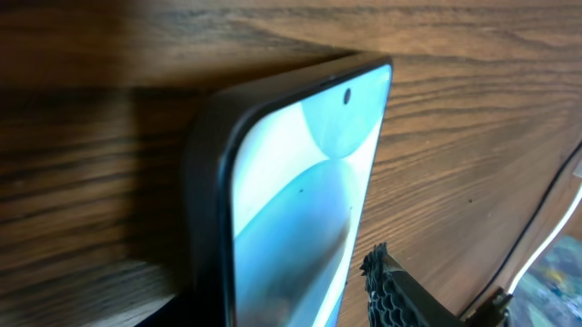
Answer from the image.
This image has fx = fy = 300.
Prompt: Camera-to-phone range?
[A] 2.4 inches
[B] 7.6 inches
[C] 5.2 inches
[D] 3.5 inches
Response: [A]

